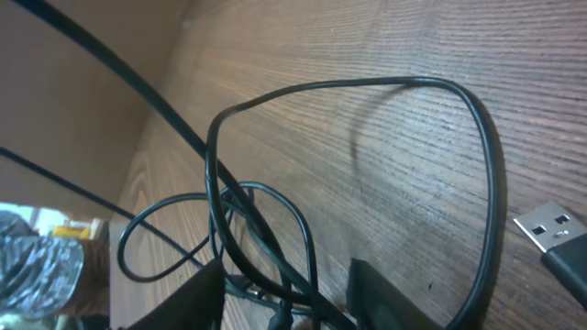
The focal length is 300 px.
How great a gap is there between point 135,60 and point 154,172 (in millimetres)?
314

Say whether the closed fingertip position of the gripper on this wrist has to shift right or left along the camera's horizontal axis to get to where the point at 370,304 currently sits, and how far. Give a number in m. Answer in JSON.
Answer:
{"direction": "right", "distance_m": 0.020}

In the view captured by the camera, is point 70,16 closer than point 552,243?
No

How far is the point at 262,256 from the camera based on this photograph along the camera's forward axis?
0.630 ft

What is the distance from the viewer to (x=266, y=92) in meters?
0.25

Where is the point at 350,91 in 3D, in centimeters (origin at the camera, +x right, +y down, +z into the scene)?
(3.4, -4.1, 16.9)

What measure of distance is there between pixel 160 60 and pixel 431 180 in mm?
697

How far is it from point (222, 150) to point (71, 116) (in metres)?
0.54

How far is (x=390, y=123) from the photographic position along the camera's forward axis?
0.14 meters

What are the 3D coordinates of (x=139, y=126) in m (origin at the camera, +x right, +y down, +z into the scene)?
(-0.357, -0.091, 0.702)

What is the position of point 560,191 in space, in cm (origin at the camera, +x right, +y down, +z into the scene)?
(7.9, 0.8, 8.6)

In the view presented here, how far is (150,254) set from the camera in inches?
15.32

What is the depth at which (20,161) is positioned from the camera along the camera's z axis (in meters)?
0.61

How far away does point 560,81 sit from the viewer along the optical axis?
9.3cm

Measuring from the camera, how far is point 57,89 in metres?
0.61

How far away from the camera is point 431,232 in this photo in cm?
11.3

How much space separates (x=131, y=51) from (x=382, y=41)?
0.65 m

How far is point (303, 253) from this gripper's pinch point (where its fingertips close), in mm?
72

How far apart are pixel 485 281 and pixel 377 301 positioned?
51 mm

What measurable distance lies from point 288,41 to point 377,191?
0.16 m

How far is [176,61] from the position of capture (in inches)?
22.92

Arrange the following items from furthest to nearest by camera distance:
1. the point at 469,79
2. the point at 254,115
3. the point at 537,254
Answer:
the point at 254,115 → the point at 469,79 → the point at 537,254

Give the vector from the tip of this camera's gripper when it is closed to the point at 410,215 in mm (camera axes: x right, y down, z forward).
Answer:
(49, -14, 26)

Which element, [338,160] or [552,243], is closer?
[552,243]

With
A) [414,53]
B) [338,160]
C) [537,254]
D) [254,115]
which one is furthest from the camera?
[254,115]

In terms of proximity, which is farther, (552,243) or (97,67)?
(97,67)

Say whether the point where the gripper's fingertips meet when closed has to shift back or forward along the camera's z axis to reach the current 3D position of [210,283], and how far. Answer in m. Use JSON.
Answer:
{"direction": "back", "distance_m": 0.020}
